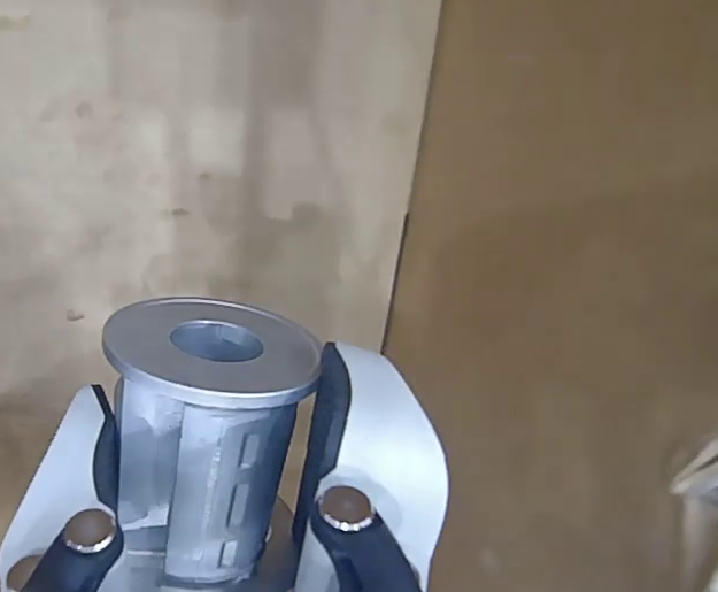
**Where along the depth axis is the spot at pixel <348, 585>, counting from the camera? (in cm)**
The camera sees the spot at pixel <348, 585> at a depth of 8 cm.

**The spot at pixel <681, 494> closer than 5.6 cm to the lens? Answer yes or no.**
no

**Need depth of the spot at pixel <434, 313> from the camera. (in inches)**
The spot at pixel <434, 313> appears at a camera distance of 8 in.

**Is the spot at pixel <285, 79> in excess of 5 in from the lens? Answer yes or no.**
yes

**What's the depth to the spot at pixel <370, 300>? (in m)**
The distance between the lens and the spot at pixel <370, 300> is 0.23 m.

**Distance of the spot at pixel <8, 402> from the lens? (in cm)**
The depth of the spot at pixel <8, 402> is 19 cm.

